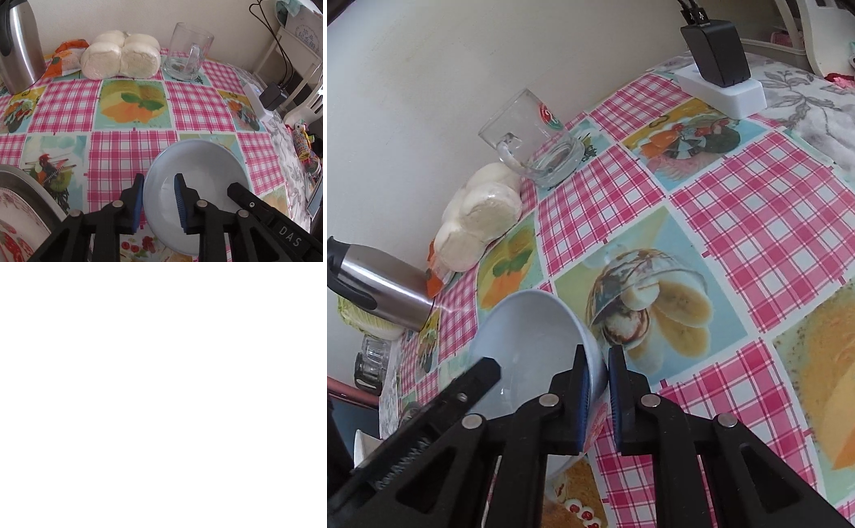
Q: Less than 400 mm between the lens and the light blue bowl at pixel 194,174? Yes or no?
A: yes
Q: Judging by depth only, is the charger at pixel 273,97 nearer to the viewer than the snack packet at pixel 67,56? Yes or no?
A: no
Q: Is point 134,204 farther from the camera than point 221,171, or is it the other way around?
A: point 221,171
